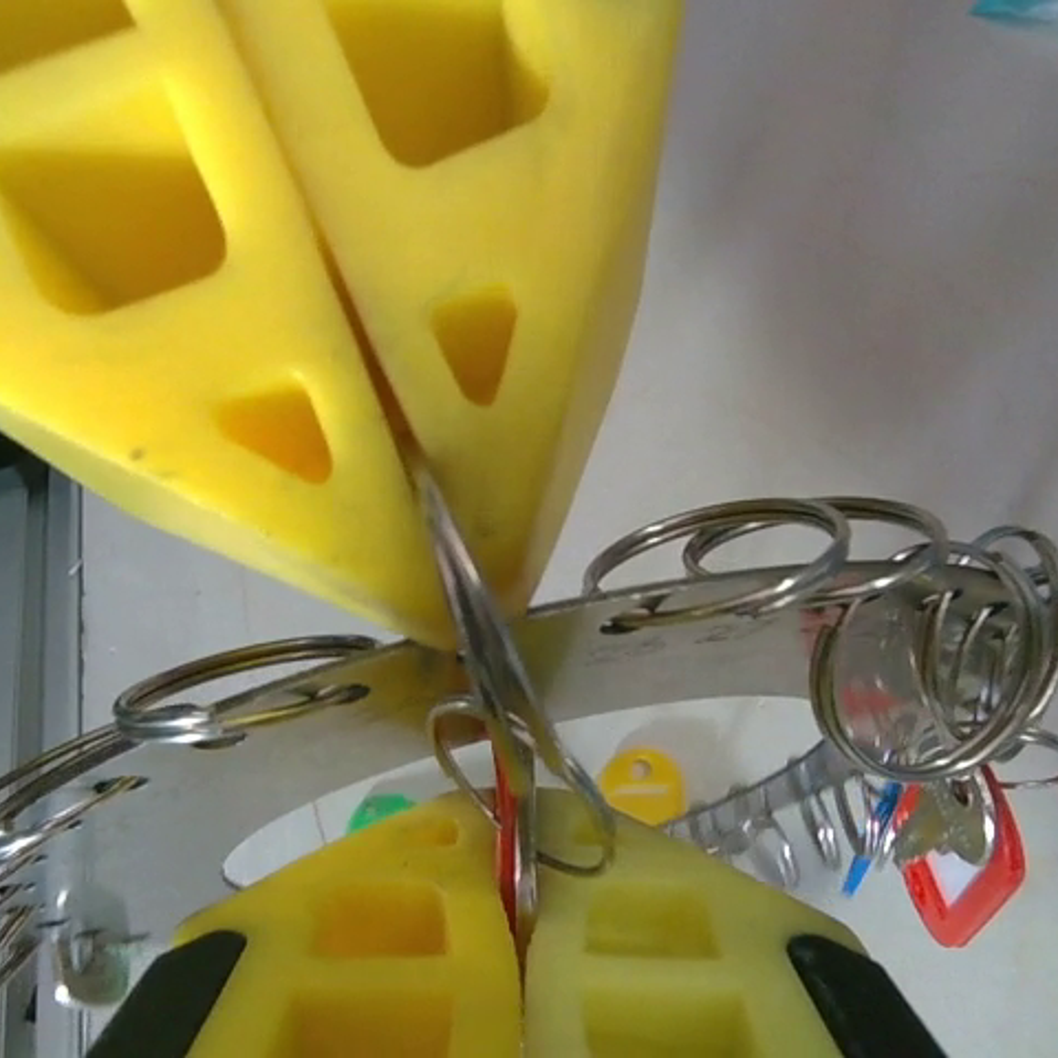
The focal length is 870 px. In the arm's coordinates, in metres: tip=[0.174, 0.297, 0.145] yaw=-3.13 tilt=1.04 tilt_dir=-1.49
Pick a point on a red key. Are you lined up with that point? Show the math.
Red key: at (512, 810)
Spot straight below the gripper: (580, 972)
Gap right in the image ≈ 0.001 m
Gap up in the image ≈ -0.002 m
Image right, in the arm's axes = (cos(yaw), sin(yaw)) = (cos(-3.13), sin(-3.13)) = (-1.000, -0.012)
Image up, in the arm's axes = (-sin(yaw), cos(yaw)) = (0.012, -1.000)
Move = gap right * image right + gap up * image up = 0.001 * (-1.000, -0.012) + (-0.002) * (0.012, -1.000) = (-0.001, 0.002) m
New position = tip + move = (0.174, 0.297) + (-0.001, 0.002) = (0.173, 0.299) m
Length of the move = sqrt((-0.001)^2 + 0.002^2) = 0.002 m
Lined up (within 0.02 m)? 0.002 < 0.02, so yes
